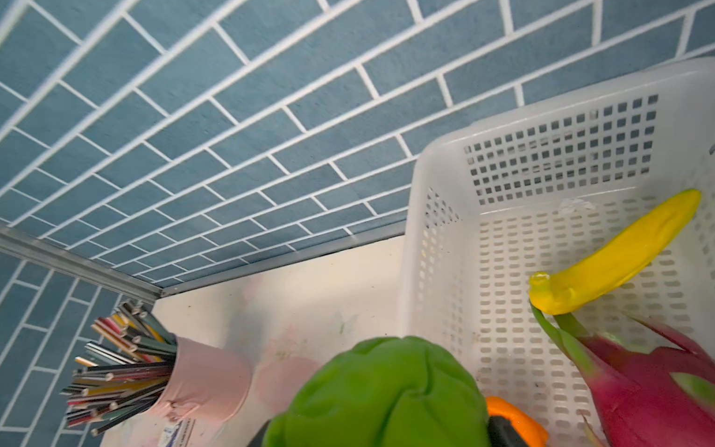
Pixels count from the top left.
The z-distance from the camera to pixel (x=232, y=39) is 30.1 centimeters.
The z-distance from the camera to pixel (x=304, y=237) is 55.0 centimeters.
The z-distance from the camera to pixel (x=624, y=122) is 27.4 centimeters.
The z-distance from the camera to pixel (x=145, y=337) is 35.5 centimeters.
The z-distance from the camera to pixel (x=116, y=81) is 34.7 centimeters.
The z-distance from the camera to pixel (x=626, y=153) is 29.0 centimeters.
